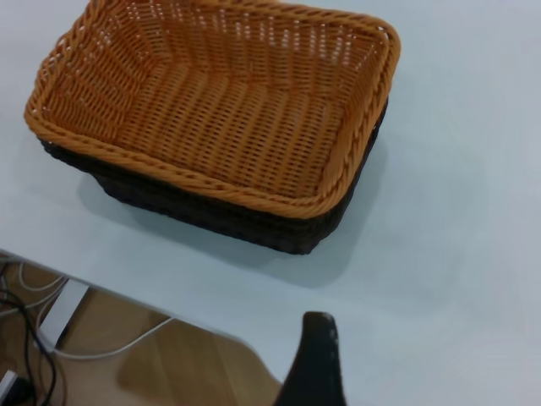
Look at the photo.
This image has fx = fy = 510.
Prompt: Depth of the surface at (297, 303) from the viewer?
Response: 496 mm

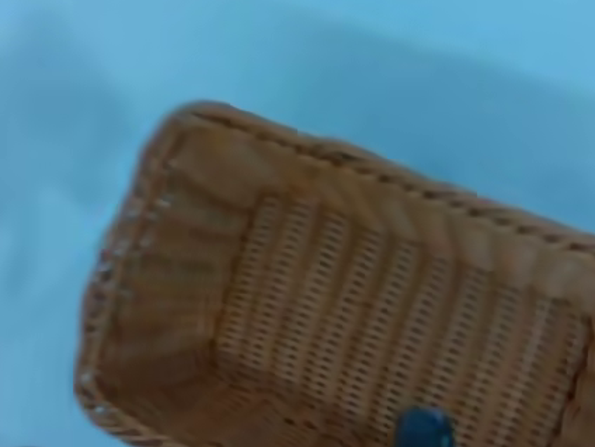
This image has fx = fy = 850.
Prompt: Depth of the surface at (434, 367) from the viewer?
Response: 552 mm

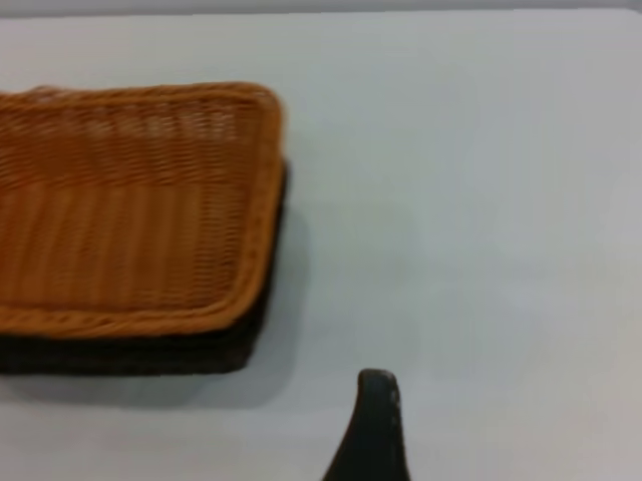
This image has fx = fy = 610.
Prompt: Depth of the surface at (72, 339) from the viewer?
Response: 414 mm

